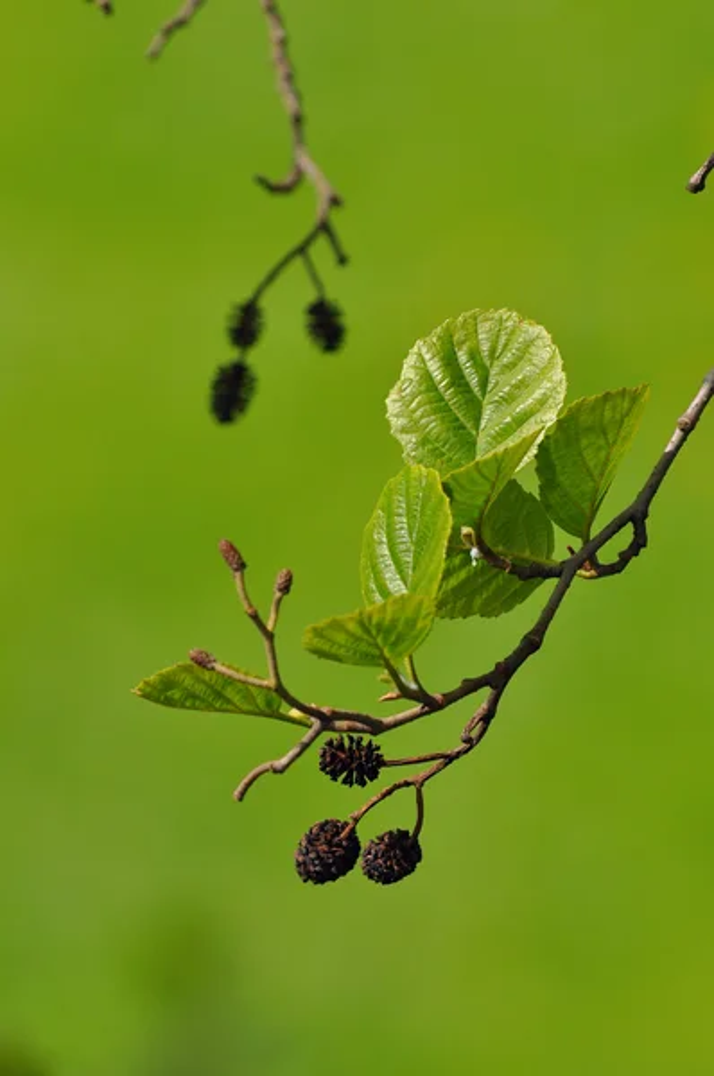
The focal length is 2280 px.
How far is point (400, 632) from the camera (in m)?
0.463
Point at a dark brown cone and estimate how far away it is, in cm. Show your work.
Position in the image: (350, 759)
Endpoints: (320, 754), (383, 764)
Size in pixels = √((383 - 320)² + (764 - 754)²) = 64 px
Physical size ≈ 1.4 cm
Distance = focal length × physical size / size in pixels = 2280 × 1.4 / 64 = 49.9 cm
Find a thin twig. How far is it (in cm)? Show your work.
Position in the image: (280, 761)
Endpoints: (234, 797), (323, 727)
Size in pixels = √((323 - 234)² + (797 - 727)²) = 113 px
Physical size ≈ 2.3 cm
Distance = focal length × physical size / size in pixels = 2280 × 2.3 / 113 = 46.4 cm
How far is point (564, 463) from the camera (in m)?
0.518
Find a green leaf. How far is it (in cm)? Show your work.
Position in the image: (476, 388)
Endpoints: (395, 436), (551, 341)
Size in pixels = √((551 - 395)² + (436 - 341)²) = 183 px
Physical size ≈ 4.3 cm
Distance = focal length × physical size / size in pixels = 2280 × 4.3 / 183 = 53.6 cm
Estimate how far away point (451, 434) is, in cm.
53.7
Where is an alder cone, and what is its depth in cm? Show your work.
Position in the image: (327, 852)
Endpoints: (304, 881), (348, 824)
Size in pixels = √((348 - 304)² + (881 - 824)²) = 72 px
Physical size ≈ 1.5 cm
Distance = focal length × physical size / size in pixels = 2280 × 1.5 / 72 = 47.5 cm
